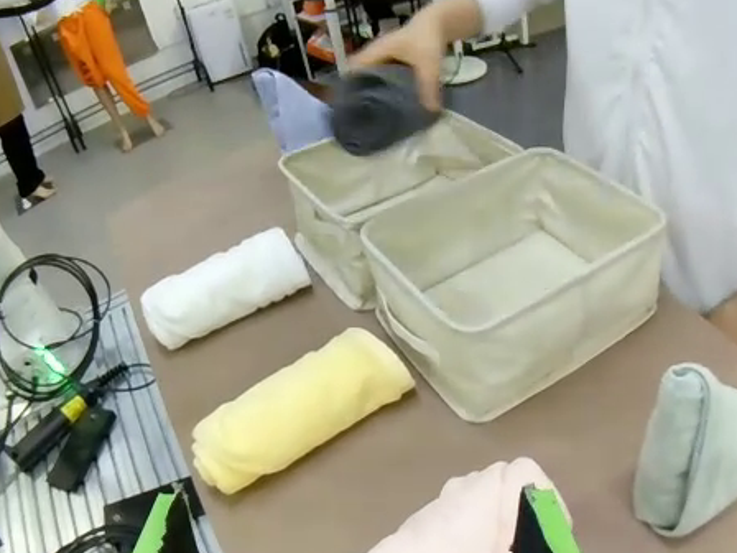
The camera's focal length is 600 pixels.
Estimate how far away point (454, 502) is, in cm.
45.7
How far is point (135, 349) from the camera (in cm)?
99.8
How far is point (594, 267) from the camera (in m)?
0.532
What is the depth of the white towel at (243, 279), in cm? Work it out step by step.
Physical size: about 20.7 cm
Edge pixels: (149, 324), (296, 254)
Size in pixels = sqrt((296 - 149)^2 + (324 - 254)^2) = 163 px
Distance from the camera = focal length * physical size / size in pixels = 600 * 20.7 / 163 = 76.2 cm
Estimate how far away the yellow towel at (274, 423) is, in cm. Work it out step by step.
Physical size: about 22.9 cm
Edge pixels: (197, 471), (392, 352)
Size in pixels = sqrt((392 - 197)^2 + (471 - 352)^2) = 228 px
Distance from the camera = focal length * physical size / size in pixels = 600 * 22.9 / 228 = 60.3 cm
